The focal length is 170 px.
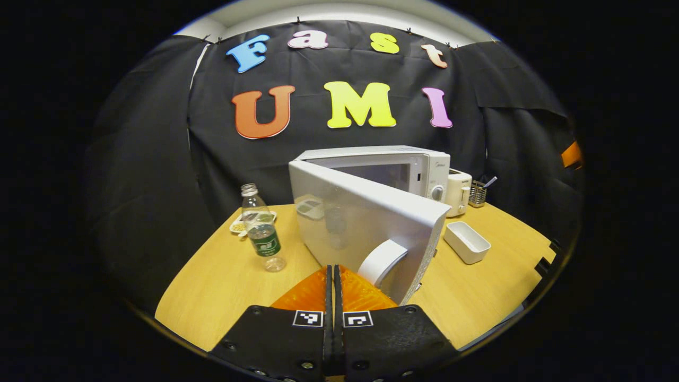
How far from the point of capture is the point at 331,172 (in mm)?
227

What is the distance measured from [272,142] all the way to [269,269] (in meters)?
0.603

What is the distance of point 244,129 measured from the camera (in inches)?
25.27

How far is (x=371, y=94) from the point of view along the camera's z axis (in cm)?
69.6

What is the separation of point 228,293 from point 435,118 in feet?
3.787

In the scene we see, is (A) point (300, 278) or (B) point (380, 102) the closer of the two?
(A) point (300, 278)

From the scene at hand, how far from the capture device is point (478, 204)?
0.522 m

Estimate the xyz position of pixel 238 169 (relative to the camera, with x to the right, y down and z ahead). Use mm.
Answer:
(-463, -129, 687)

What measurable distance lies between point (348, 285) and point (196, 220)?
2.841 feet

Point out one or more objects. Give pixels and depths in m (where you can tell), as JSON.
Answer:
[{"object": "table", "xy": [228, 286], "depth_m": 0.254}, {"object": "white rectangular dish", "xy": [467, 242]}, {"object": "microwave door", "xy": [360, 223], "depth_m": 0.164}, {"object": "clear plastic bottle", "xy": [261, 236]}, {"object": "small divided plate", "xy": [237, 226], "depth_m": 0.489}]

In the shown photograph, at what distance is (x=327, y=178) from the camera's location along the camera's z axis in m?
0.210

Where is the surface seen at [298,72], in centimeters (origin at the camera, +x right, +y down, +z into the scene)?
(-19.5, -67.4, 60.9)

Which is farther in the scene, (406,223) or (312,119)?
(312,119)

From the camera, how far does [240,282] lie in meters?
0.274

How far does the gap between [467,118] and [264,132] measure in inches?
46.60

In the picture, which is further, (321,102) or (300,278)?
(321,102)

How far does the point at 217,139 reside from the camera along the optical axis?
0.615 m

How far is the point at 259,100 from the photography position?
24.41 inches
